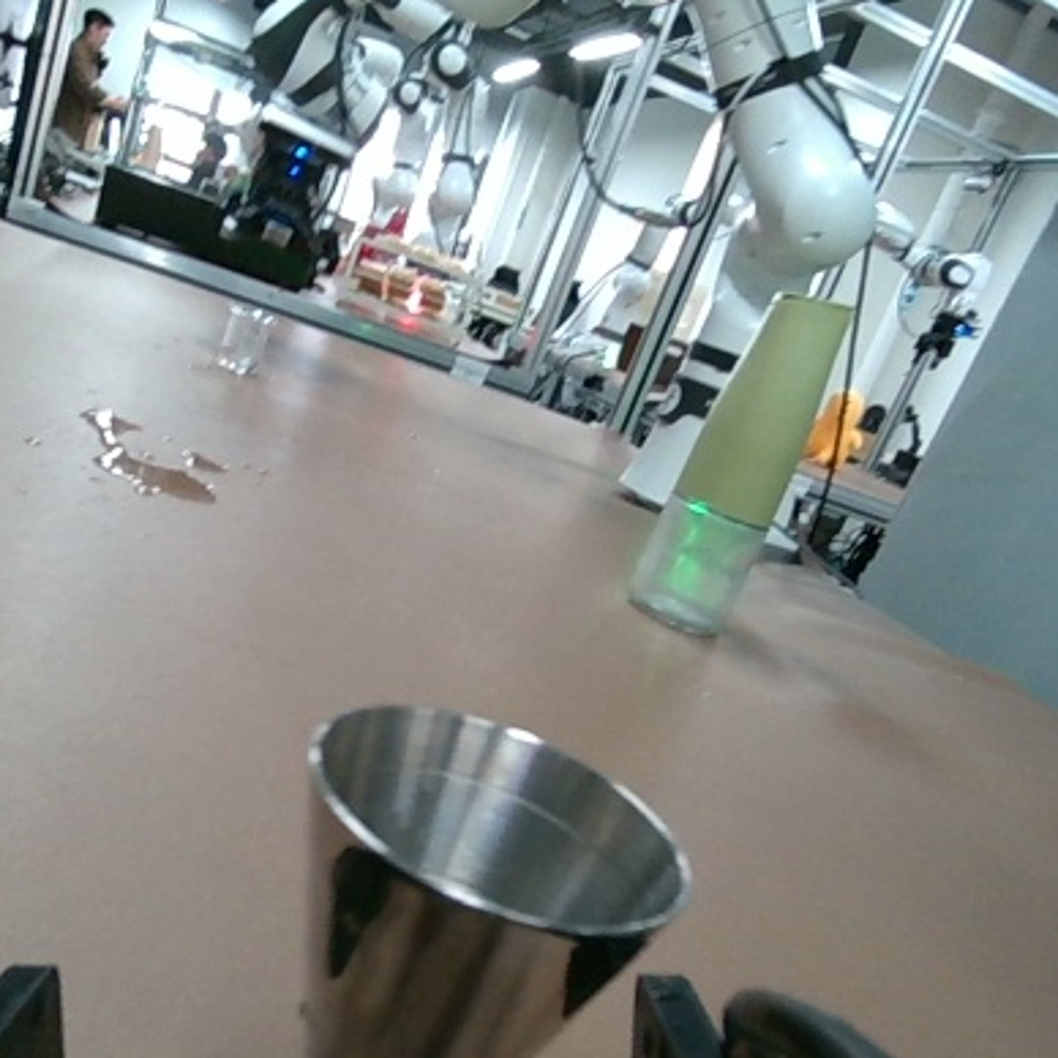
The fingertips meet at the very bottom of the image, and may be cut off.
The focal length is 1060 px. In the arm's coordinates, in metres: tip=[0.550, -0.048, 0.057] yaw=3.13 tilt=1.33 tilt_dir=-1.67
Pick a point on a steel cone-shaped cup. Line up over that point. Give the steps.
Steel cone-shaped cup: pixel (473, 925)
Spot straight below the gripper: (348, 1032)
Gap right in the image ≈ -0.001 m
Gap up in the image ≈ -0.043 m, after correcting for the viewing angle (in raw pixels, the point is above the landing spot)
Image right, in the arm's axes = (cos(yaw), sin(yaw)) = (cos(3.13), sin(3.13)) = (-1.000, 0.012)
Image up, in the arm's axes = (-sin(yaw), cos(yaw)) = (-0.012, -1.000)
Move = gap right × image right + gap up × image up = -0.001 × (-1.000, 0.012) + (-0.043) × (-0.012, -1.000) = (0.002, 0.043) m
Goal = tip + move = (0.550, -0.048) + (0.002, 0.043) = (0.552, -0.005) m
Distance to move = √(0.002² + 0.043²) = 0.043 m
Lined up before moving (within 0.02 m)? 0.043 ≥ 0.02, so no
